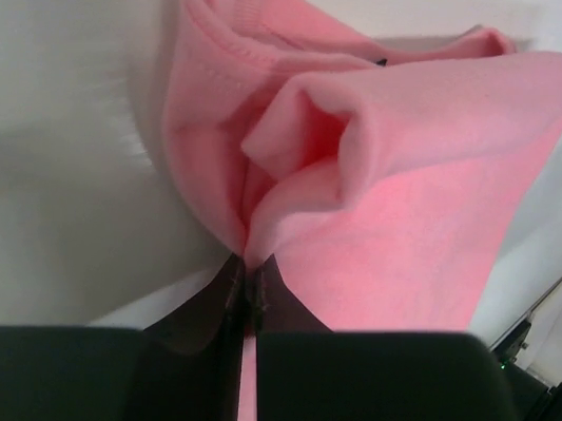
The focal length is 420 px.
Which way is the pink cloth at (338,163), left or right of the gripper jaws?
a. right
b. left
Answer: a
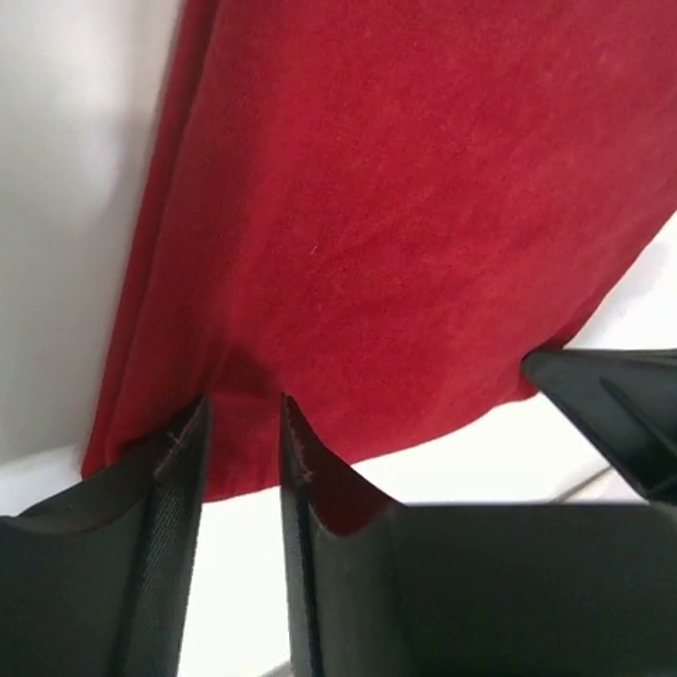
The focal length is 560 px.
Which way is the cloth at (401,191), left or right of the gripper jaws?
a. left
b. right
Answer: b
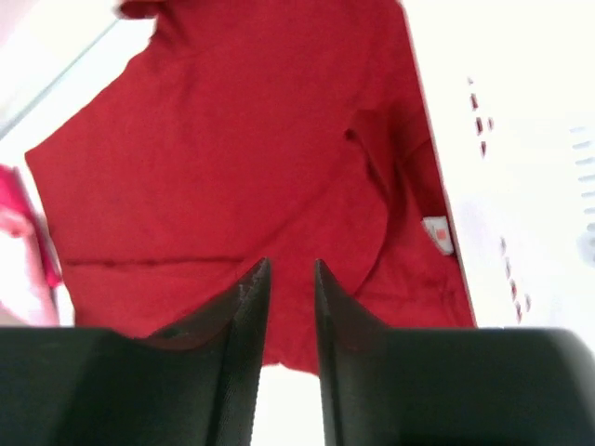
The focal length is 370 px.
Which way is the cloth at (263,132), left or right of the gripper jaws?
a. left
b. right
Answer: a
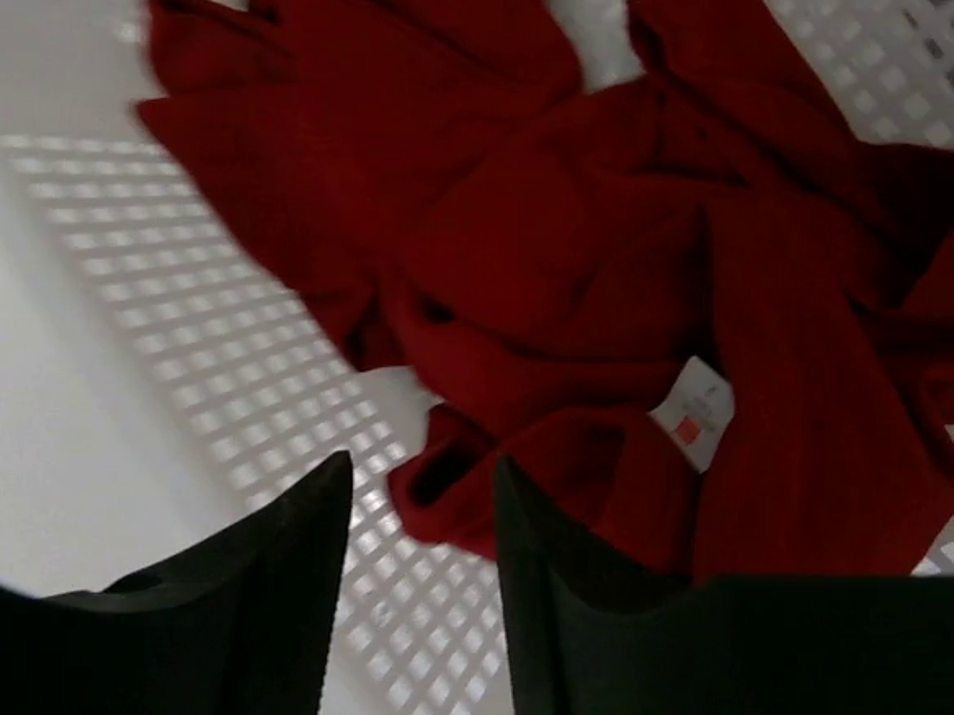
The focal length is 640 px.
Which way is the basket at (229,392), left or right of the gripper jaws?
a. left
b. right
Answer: a
